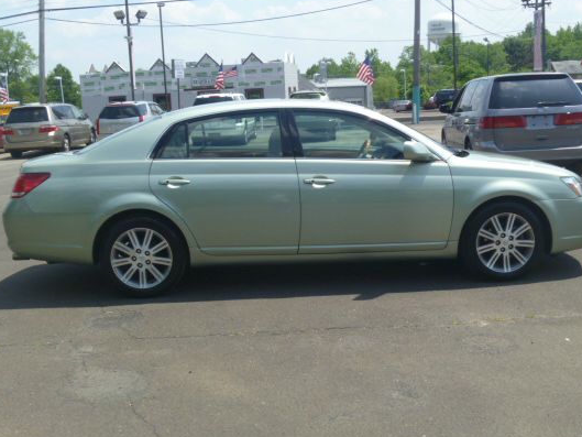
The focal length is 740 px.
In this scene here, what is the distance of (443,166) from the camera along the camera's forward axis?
618 cm

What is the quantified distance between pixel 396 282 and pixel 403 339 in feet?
4.78

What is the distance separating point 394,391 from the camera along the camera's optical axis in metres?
4.19

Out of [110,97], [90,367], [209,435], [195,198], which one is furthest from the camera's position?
[110,97]

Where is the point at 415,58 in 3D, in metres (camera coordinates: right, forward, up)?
(4.94, 29.24, 6.34)

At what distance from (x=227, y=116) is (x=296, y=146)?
2.11ft

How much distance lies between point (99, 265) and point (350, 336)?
233cm

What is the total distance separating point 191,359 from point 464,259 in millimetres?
2626

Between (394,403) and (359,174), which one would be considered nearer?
(394,403)

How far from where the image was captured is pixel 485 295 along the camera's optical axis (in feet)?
19.5

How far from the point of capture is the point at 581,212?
6.35 m

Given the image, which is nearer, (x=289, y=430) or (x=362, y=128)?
(x=289, y=430)

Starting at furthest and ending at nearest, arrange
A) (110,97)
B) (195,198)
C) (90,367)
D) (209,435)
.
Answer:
(110,97) > (195,198) > (90,367) > (209,435)

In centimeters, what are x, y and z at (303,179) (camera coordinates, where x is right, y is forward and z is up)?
(10, 606, 32)

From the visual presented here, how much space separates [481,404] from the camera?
398cm

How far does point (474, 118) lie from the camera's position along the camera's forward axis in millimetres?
11313

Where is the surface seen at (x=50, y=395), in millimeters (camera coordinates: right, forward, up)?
(-1399, 4295, -1028)

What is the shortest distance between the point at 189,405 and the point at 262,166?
8.22 ft

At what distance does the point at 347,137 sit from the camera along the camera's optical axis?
625 cm

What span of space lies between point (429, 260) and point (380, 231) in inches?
24.9

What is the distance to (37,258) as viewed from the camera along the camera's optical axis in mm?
6202

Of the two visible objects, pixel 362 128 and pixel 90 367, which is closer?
pixel 90 367

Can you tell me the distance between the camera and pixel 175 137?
6.22 metres
